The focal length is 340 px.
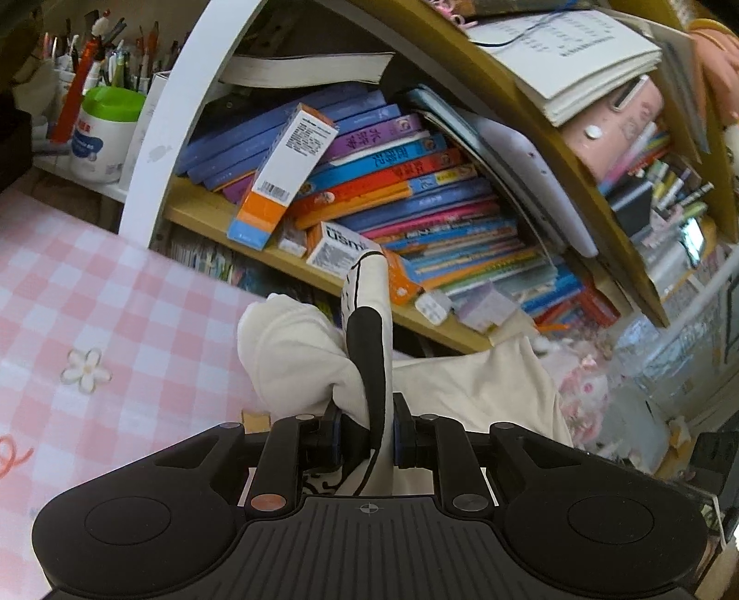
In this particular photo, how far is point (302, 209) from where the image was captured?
0.383m

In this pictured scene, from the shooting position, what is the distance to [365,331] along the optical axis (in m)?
0.137

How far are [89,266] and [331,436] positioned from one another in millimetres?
280

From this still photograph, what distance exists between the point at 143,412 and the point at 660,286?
738 mm

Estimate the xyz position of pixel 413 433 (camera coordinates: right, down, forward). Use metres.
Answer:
(0.013, 0.035, 0.104)

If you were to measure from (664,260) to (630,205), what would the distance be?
185 mm

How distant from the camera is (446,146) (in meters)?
0.365

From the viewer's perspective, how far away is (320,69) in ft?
0.833

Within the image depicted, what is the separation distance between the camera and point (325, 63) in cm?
25.0

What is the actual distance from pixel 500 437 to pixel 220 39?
0.993 ft

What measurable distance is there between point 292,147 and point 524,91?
221mm

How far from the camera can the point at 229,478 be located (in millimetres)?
74

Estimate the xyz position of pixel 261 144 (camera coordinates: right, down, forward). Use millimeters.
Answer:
(-116, -186, 323)

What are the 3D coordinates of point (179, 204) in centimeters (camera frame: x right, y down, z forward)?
(-19.4, -11.7, 30.0)

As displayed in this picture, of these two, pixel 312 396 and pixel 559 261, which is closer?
pixel 312 396

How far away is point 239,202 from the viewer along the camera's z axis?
1.068ft

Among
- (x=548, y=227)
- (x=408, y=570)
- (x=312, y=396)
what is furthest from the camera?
(x=548, y=227)

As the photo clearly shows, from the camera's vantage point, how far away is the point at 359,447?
0.115 m

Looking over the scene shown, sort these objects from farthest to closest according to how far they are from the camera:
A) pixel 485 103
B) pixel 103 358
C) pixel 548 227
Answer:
pixel 548 227, pixel 485 103, pixel 103 358

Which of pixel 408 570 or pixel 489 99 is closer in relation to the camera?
pixel 408 570

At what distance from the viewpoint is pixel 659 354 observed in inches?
23.64

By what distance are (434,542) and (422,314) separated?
0.420m

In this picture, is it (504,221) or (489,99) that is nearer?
(489,99)
